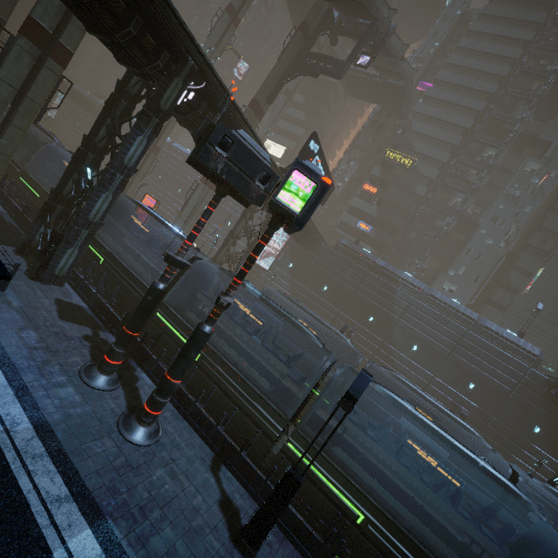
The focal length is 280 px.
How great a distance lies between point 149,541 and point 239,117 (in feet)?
56.4

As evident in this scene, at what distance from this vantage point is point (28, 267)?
13.2m

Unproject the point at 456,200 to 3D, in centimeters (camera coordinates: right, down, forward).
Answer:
(2768, -1231, 4353)

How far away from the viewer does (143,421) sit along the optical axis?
8.59 m

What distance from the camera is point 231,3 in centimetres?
3195

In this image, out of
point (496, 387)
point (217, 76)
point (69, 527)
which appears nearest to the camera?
point (69, 527)

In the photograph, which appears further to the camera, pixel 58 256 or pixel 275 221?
pixel 58 256

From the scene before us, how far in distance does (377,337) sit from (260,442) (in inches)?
973

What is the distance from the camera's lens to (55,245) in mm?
12391

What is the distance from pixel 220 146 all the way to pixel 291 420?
411 inches

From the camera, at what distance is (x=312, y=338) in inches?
464

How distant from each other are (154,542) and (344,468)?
7.58 meters

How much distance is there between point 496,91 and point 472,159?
42.8ft

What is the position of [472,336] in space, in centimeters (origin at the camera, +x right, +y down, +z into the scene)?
(2017, 596, 2914)

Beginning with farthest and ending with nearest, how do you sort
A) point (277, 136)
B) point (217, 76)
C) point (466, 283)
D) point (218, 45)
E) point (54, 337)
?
1. point (277, 136)
2. point (466, 283)
3. point (218, 45)
4. point (217, 76)
5. point (54, 337)

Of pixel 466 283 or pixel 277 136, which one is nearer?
pixel 466 283

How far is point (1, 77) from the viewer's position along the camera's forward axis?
14.9 m

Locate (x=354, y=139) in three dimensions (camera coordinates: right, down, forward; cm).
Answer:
(1395, -2573, 5162)

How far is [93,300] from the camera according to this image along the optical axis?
13203mm

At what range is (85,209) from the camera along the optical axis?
12.4 meters

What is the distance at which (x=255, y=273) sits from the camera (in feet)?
129

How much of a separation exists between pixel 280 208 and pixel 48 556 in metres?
8.57
